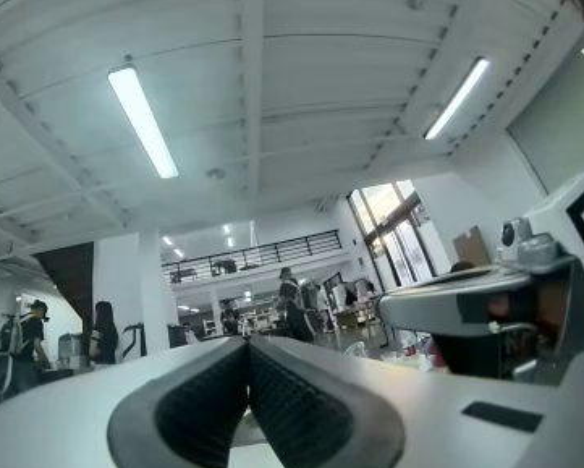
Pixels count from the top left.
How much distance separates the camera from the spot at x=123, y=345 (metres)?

The depth is 2.606m.

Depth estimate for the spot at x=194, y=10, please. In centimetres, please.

Roughly 107.5cm from the viewpoint.

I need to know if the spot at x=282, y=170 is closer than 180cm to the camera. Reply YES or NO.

NO

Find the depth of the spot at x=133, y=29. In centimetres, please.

Estimated at 101.9cm.

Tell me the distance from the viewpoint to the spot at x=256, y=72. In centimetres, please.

151.9cm from the camera.

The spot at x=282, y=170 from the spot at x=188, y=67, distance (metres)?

It comes to 1.803m.

